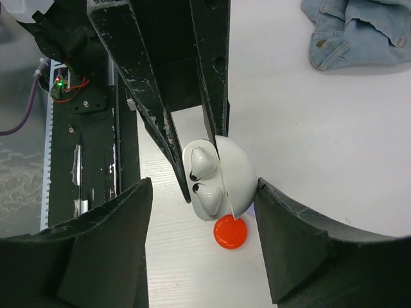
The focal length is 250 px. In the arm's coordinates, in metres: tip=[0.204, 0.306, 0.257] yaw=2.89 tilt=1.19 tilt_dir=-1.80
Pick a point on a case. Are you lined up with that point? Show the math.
Case: pixel (224, 183)
Going straight down, the gripper lands at: (202, 183)
Gap right in the picture ≈ 0.013 m
Gap up in the picture ≈ -0.003 m
Picture right, in the arm's axes = (cos(yaw), sin(yaw)) = (cos(2.89), sin(2.89)) = (-0.969, 0.249)
Picture up, in the arm's axes = (-sin(yaw), cos(yaw)) = (-0.249, -0.969)
Move = gap right × picture right + gap up × picture up = 0.013 × (-0.969, 0.249) + (-0.003) × (-0.249, -0.969) = (-0.012, 0.006) m
Target = tip + move = (0.204, 0.306) + (-0.012, 0.006) = (0.192, 0.312) m
Length of the move = √((-0.012)² + 0.006²) = 0.013 m
Lined up (within 0.02 m)? 0.013 < 0.02, so yes
